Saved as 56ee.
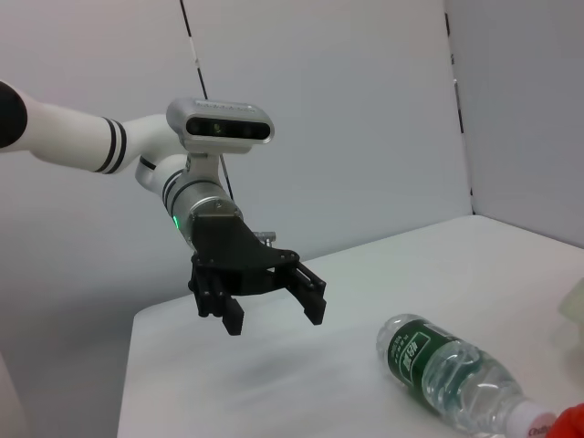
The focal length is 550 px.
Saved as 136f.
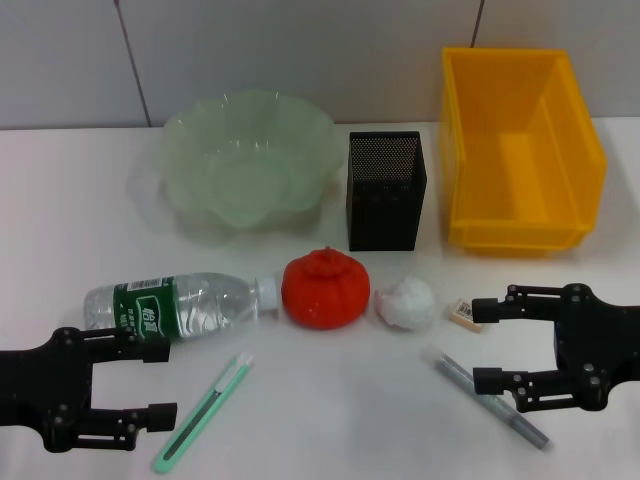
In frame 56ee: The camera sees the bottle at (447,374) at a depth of 434 mm.
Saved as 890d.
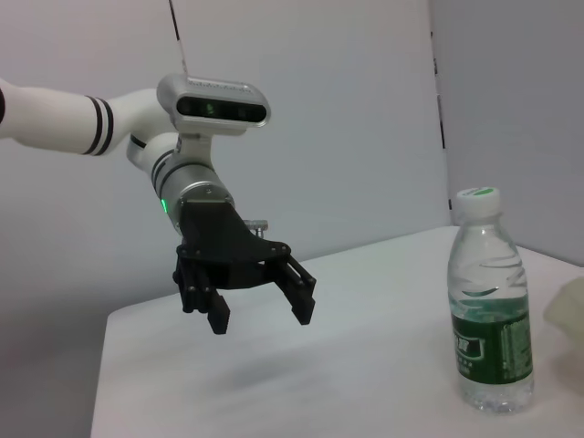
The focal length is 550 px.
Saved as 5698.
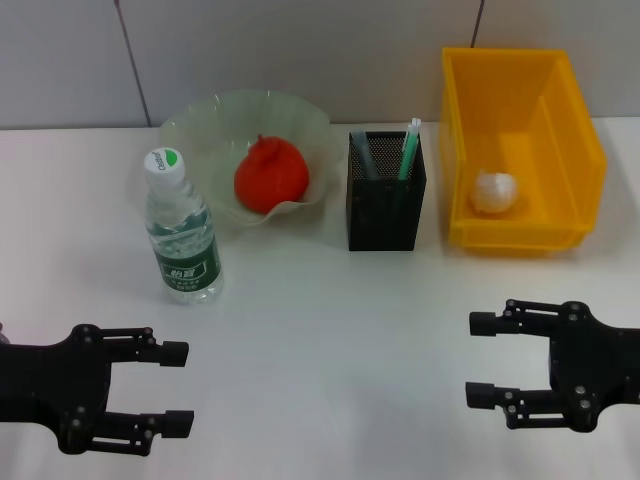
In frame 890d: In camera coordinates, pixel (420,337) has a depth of 606 mm.
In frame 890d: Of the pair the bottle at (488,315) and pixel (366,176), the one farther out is pixel (366,176).
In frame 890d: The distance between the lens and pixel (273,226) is 929 mm.
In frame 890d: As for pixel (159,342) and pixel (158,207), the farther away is pixel (158,207).
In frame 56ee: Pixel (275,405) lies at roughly 536 mm from the camera.
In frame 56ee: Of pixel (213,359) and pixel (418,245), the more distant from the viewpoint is pixel (418,245).
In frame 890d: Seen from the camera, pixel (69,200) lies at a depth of 838 mm.
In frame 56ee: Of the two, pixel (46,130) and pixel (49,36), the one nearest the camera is pixel (46,130).
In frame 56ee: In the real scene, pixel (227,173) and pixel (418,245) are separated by 330 mm, point to point.
